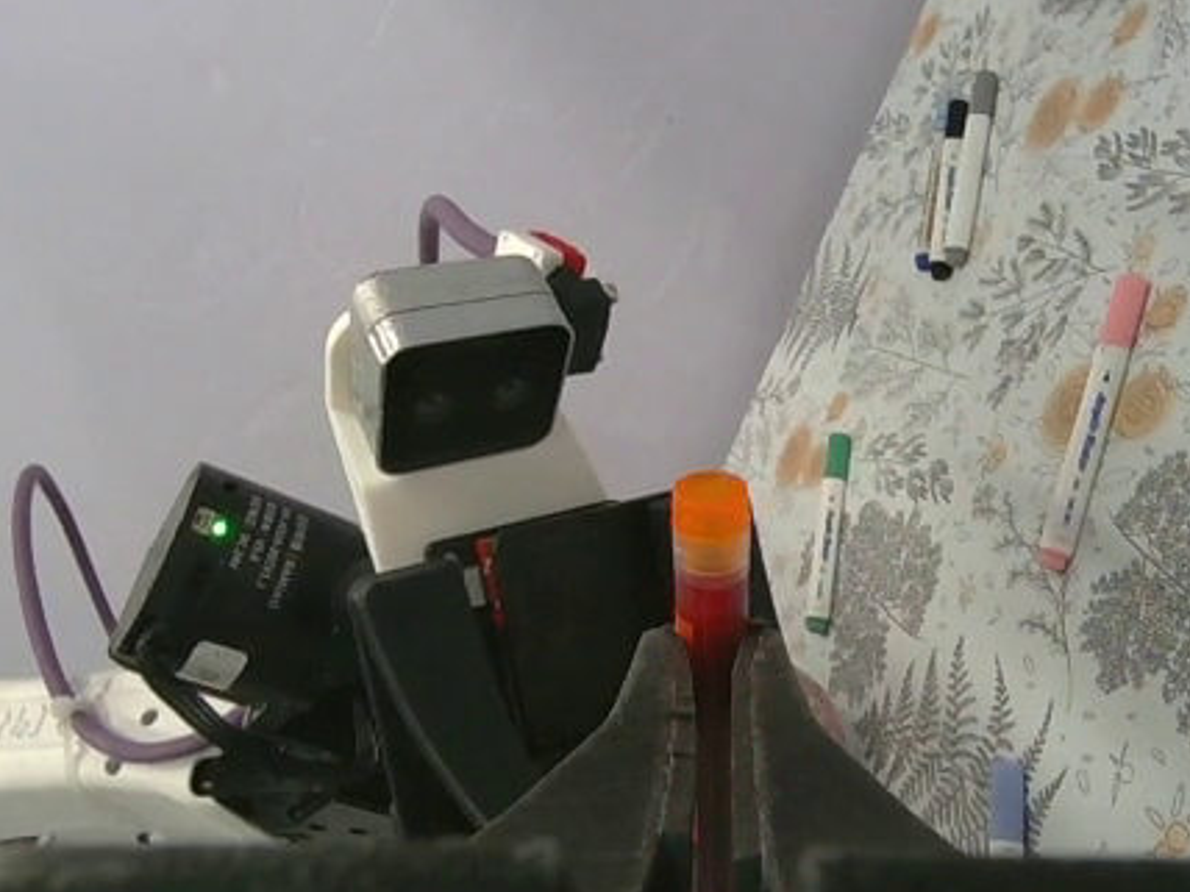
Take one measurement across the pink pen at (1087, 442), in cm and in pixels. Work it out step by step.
True size ≈ 12.2 cm
Edge pixels: (1052, 567), (1135, 276)
Size in the image = √((1135 - 1052)² + (567 - 276)²) = 303 px
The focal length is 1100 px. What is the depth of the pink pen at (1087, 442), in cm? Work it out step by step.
Depth = focal length × true size / size in the image = 1100 × 12.2 / 303 = 44.3 cm
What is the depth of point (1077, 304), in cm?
48.0
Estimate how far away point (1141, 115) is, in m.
0.477
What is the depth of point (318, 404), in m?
0.789
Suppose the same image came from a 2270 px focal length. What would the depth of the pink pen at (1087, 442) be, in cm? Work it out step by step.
Depth = focal length × true size / size in the image = 2270 × 12.2 / 303 = 91.4 cm
